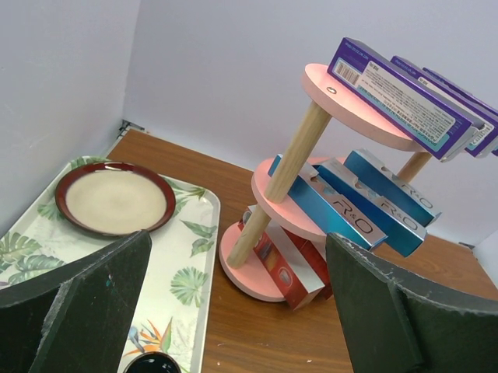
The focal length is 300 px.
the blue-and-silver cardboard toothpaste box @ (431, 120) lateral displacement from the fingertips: 193 mm right
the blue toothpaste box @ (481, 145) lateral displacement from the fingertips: 295 mm right
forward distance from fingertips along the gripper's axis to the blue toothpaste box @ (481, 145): 209 mm
